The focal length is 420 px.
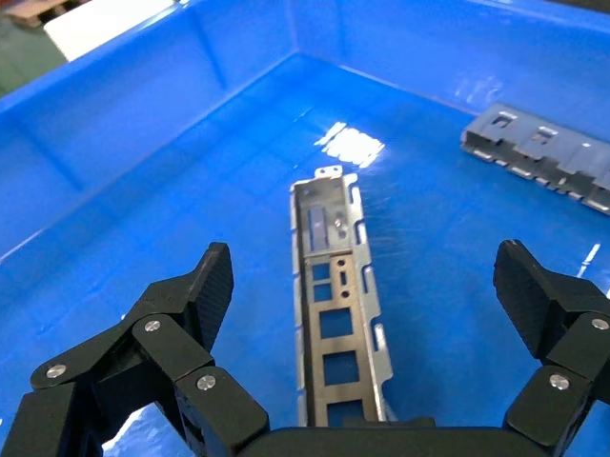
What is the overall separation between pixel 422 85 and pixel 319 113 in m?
0.07

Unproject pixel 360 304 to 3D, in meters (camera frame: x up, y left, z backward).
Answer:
(-0.033, -0.025, -0.179)

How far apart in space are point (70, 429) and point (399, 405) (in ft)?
0.40

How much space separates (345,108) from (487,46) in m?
0.10

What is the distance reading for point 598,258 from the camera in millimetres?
183

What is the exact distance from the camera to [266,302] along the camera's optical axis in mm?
206

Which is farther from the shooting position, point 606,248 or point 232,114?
point 232,114

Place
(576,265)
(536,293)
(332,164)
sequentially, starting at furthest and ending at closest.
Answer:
1. (332,164)
2. (576,265)
3. (536,293)

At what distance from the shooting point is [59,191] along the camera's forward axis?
26.6 centimetres

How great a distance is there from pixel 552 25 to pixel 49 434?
0.805ft

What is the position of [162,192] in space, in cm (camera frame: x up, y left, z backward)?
(2.2, 8.9, -26.8)

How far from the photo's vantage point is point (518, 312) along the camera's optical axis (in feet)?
0.44

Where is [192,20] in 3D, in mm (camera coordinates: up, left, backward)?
(134, 72, -273)

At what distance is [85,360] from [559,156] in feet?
0.72

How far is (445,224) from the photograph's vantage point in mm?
212

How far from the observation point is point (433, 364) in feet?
0.56

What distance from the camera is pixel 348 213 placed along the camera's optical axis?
0.21 meters

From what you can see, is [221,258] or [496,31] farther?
[496,31]

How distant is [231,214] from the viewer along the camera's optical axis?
9.64 inches

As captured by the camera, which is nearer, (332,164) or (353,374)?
(353,374)

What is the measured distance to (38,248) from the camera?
0.26 m

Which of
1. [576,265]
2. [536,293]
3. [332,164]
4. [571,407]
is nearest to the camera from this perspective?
[571,407]

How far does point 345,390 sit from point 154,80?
22.6cm
